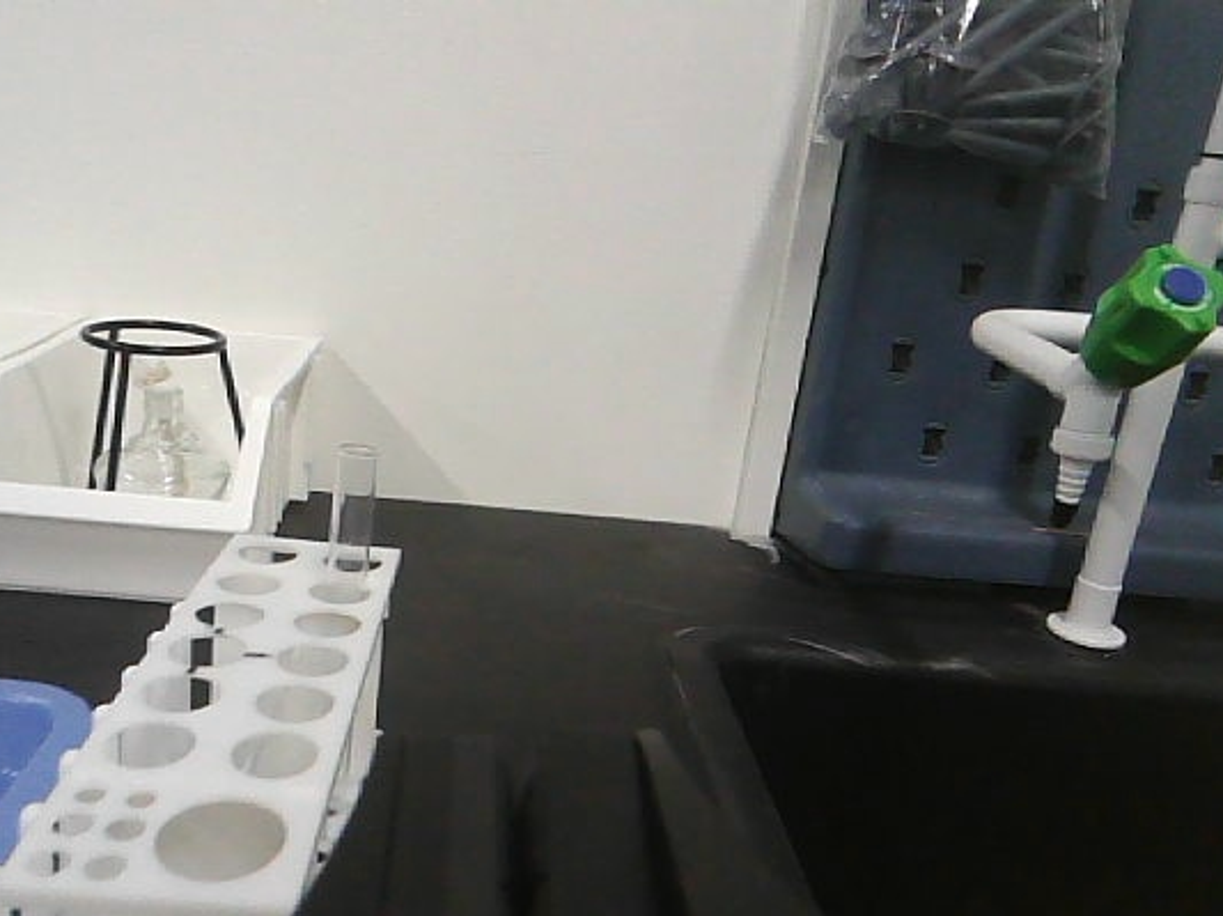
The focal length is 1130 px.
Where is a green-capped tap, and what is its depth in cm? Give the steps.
Position in the image: (1159, 311)
Edge pixels: (1115, 282), (1188, 355)
Size in pixels = √((1188 − 1115)² + (355 − 282)²) = 103 px
Physical size ≈ 4.1 cm
Depth = focal length × physical size ÷ size in pixels = 1130 × 4.1 ÷ 103 = 45.0 cm
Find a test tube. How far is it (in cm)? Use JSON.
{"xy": [354, 506], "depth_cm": 41.9}
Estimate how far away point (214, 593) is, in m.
0.412
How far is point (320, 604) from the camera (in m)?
0.410
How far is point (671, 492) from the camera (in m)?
0.841
